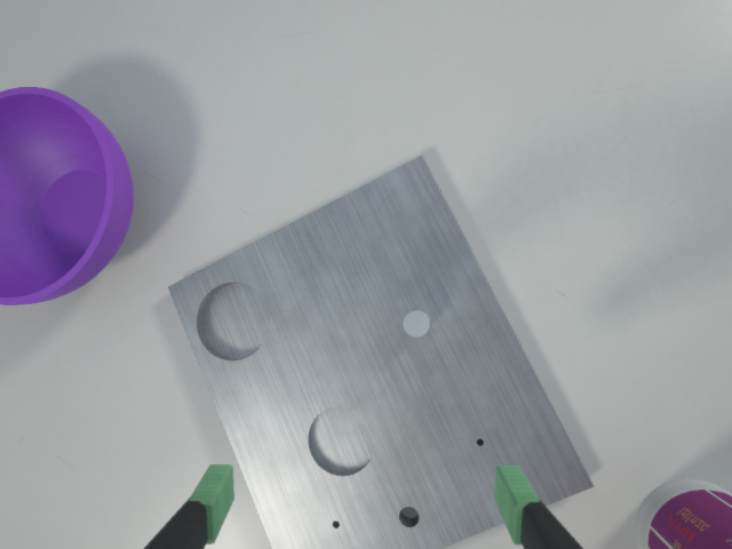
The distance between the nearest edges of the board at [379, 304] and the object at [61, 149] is 1.5 inches.
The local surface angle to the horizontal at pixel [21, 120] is 67 deg.
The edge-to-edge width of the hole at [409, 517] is 0.5 inches.
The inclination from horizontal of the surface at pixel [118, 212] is 84 deg.
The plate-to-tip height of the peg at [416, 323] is 0.8 inches.
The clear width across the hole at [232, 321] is 2.0 inches.
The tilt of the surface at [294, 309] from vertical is 90 deg.
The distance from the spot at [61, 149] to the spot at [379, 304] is 10.2 inches.
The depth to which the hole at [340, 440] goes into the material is 0.2 inches.
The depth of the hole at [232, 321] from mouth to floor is 0.4 inches.
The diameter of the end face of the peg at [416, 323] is 0.6 inches.
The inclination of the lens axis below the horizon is 80 deg.
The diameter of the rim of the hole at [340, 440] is 1.7 inches.
